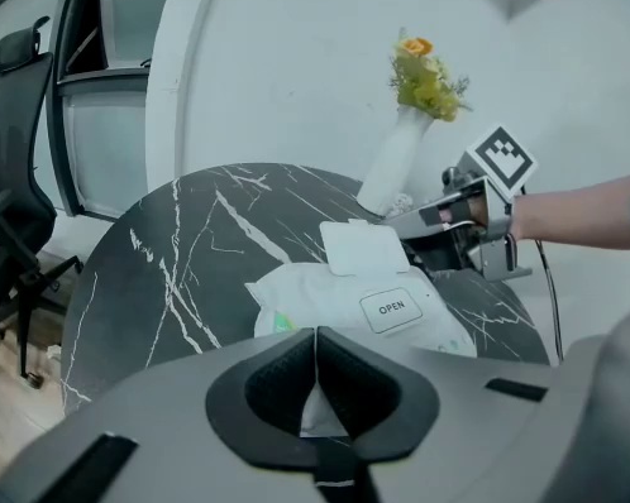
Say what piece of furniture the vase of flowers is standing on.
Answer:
a dark marble-patterned table
How far off is point 205,278 from whoever took this picture? Reply in plain English.
Answer:
I'd estimate 16.7 centimetres.
How far is point 146,244 from me, looking through this camera? Reply in plain English.
Answer:
Roughly 16.7 centimetres.
which one closer to camera, point 418,219 or the OPEN label at 391,309? Reply in plain English.
Answer:
The OPEN label at 391,309 sits closer.
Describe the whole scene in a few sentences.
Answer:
A round, dark table with white marble-like veins stands against a pale wall, holding a white vase of yellow and orange flowers and a white soft pack with its lid flipped up. A person's arm reaches in from the right with a gripper-like device that carries a black-and-white square marker. A black office chair is at the left, and the jaws of another gripper are in the foreground.
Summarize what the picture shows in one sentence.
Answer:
A gripper's view of a dark marble-patterned table with a white soft pack and a vase of flowers, while a person's arm reaches in with another gripper-like device.
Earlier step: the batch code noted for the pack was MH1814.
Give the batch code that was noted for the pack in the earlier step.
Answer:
MH1814
What is the Euclidean distance between the OPEN label at 391,309 and point 442,101? Reply in plain English.
Answer:
38.8 centimetres
